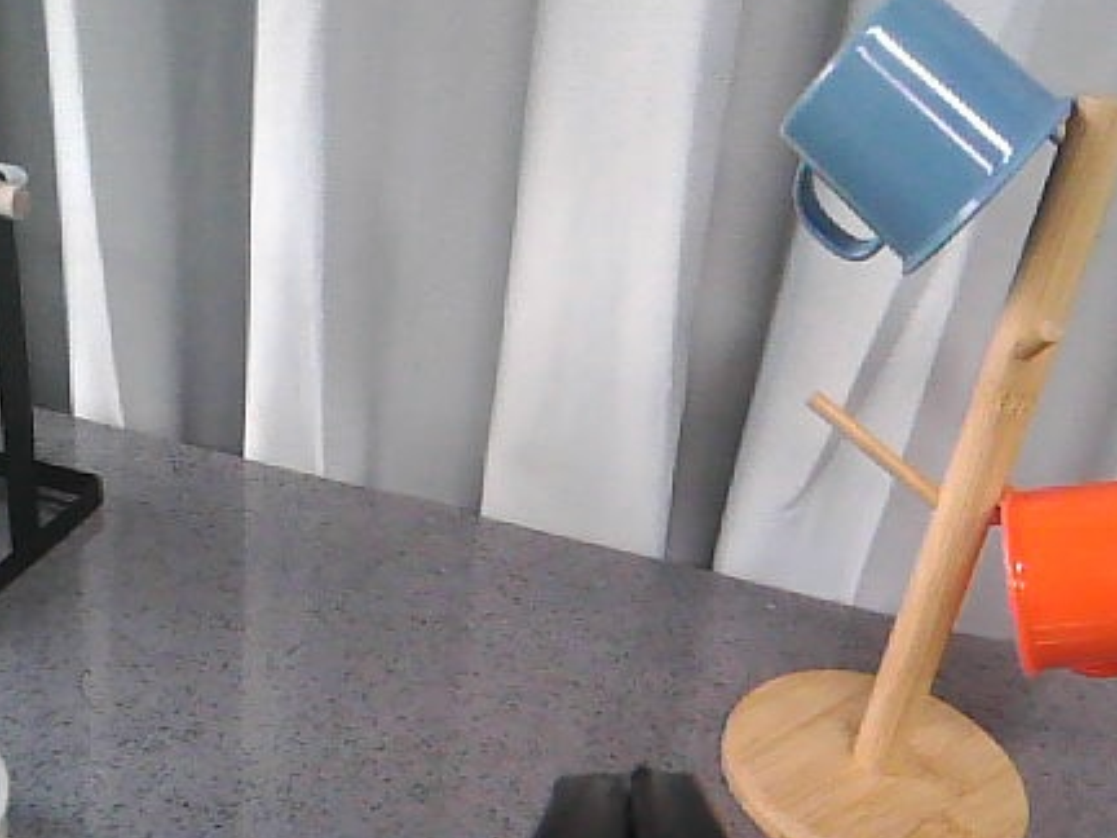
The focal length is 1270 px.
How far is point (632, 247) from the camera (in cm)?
60.5
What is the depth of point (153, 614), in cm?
57.6
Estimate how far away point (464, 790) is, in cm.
51.2
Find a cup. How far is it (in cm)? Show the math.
Position in the image: (921, 117)
Edge pixels: (818, 236), (991, 41)
Span in pixels = sqrt((991 - 818)^2 + (236 - 41)^2) = 261 px
Physical span ≈ 9.0 cm
Depth = focal length * physical span / span in pixels = 1270 * 9.0 / 261 = 43.8 cm
